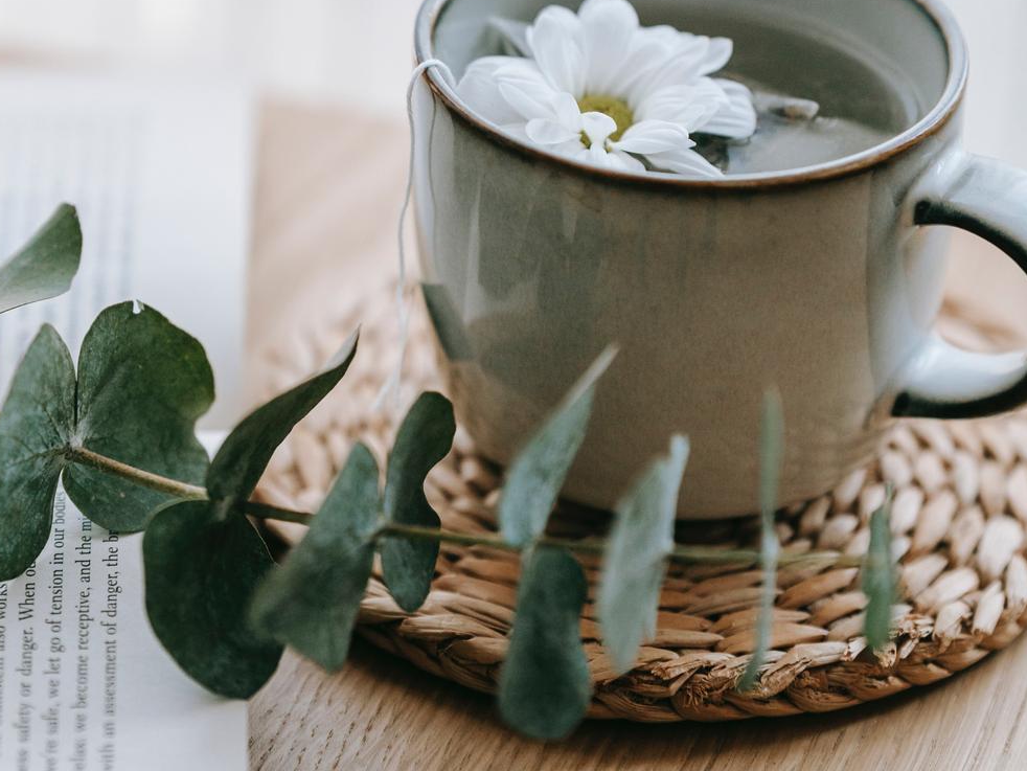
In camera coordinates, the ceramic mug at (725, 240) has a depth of 318 mm.
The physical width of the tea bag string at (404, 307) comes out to 1 mm.
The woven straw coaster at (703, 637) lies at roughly 347 mm from the camera.
